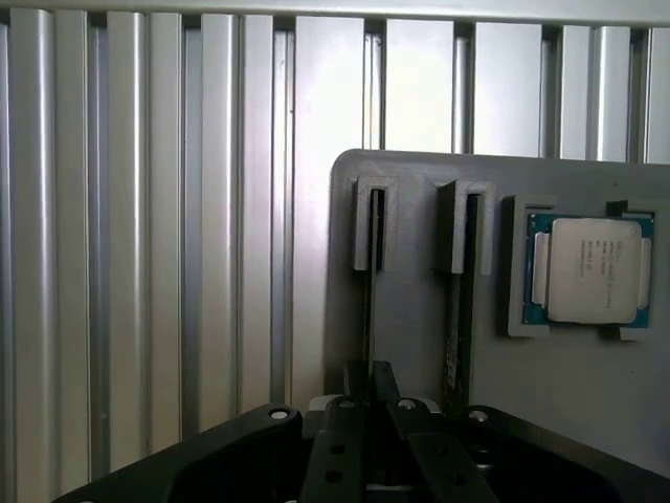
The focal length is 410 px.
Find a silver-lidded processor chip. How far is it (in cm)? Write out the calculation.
Location: (585, 271)
Opposite edges: (591, 324), (598, 218)
Size in the image = √((598 - 591)² + (324 - 218)²) = 106 px
Real size ≈ 4.2 cm
Distance = focal length · real size / size in the image = 410 · 4.2 / 106 = 16.2 cm
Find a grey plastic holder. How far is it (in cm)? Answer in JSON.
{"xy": [418, 314], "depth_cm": 17.4}
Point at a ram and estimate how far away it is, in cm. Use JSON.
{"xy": [373, 271], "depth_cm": 15.3}
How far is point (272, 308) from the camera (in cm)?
18.1
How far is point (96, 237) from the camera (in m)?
0.179
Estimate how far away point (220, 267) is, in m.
0.179
